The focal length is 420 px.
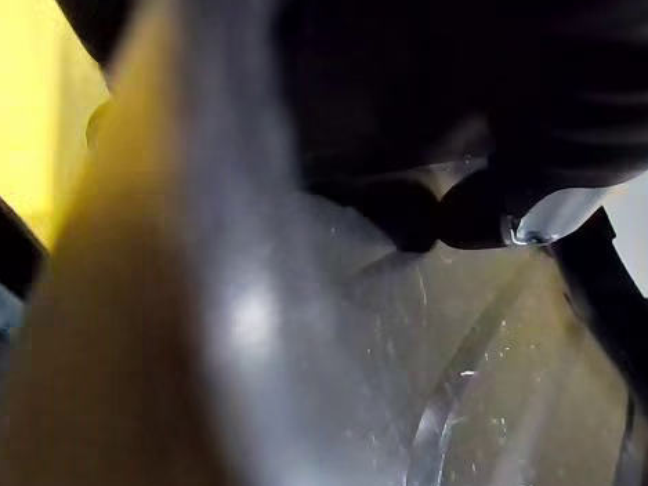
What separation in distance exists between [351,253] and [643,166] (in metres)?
0.076

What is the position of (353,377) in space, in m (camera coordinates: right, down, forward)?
(0.008, 0.039, 0.118)

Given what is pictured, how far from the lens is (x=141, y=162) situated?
0.299ft

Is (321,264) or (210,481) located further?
(321,264)

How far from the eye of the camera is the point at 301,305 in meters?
0.095

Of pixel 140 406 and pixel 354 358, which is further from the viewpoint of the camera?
pixel 354 358

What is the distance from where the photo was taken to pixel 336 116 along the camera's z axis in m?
0.091

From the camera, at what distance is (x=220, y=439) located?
0.074 meters

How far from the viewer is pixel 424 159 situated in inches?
3.59

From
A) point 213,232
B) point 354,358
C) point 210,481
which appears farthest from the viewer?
point 354,358

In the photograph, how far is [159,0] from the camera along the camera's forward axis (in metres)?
0.076

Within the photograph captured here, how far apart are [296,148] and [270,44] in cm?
2.4

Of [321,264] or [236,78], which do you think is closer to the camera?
[236,78]

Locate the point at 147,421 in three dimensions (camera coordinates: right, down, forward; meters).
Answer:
(-0.032, 0.032, 0.074)

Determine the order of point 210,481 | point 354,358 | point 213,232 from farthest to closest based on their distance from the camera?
point 354,358 → point 213,232 → point 210,481

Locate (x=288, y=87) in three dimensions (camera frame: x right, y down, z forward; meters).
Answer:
(-0.007, -0.031, 0.088)

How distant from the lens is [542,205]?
0.074 meters

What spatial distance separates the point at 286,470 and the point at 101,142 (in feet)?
0.263

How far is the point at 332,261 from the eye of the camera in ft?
0.390

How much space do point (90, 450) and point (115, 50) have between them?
2.92 inches

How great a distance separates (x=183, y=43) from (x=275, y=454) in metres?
0.080

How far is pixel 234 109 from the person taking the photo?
3.55 inches

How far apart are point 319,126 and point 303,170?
0.52 inches
